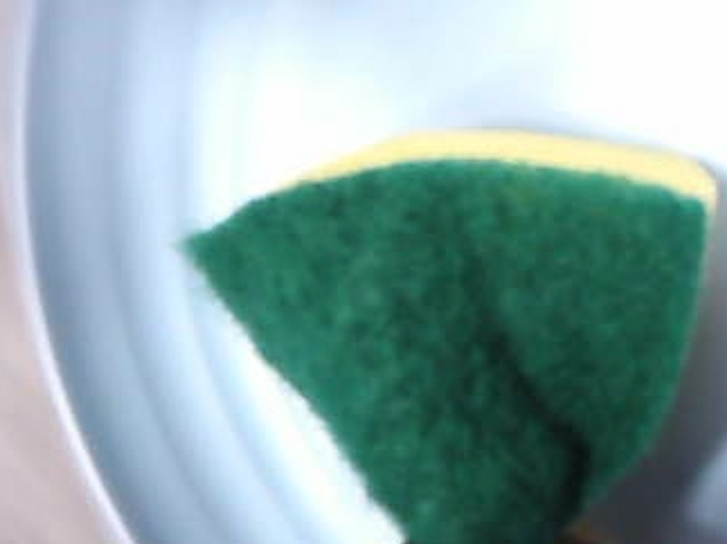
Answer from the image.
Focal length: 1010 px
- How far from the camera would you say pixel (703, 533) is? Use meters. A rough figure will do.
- 0.15 meters.
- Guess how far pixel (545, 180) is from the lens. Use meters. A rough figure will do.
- 0.12 meters.
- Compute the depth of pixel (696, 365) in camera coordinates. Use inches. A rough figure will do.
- 6 inches.
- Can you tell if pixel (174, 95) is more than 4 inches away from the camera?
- Yes.
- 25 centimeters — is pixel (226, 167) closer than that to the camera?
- Yes.
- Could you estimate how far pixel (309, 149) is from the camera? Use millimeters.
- 163 millimeters.
